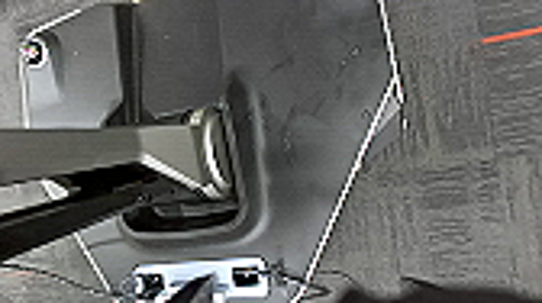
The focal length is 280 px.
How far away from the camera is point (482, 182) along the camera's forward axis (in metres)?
0.608

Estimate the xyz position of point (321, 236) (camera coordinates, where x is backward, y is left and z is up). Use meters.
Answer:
(-0.388, -0.080, -0.114)

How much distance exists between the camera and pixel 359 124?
14.85 inches

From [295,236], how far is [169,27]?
417 millimetres

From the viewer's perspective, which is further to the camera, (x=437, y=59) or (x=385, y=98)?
(x=437, y=59)

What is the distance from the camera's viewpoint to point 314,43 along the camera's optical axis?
0.392m

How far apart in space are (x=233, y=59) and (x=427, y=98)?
17.69 inches

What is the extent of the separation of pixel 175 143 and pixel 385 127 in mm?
281

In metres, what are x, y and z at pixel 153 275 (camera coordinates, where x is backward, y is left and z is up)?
(-0.451, 0.176, -0.195)

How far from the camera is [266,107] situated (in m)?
0.409

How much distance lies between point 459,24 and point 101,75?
0.715 m

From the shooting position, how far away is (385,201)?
0.663m

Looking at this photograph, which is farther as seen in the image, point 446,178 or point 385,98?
point 446,178

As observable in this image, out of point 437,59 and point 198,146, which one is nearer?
point 198,146

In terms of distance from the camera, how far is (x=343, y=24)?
0.382 meters

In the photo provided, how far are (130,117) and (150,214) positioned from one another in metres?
0.169

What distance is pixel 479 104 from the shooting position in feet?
1.951

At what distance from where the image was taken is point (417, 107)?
624 millimetres

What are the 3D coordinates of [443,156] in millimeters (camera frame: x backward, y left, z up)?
(-622, -401, -5)

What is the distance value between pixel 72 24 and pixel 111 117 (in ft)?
0.674

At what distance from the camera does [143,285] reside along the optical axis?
0.456 meters
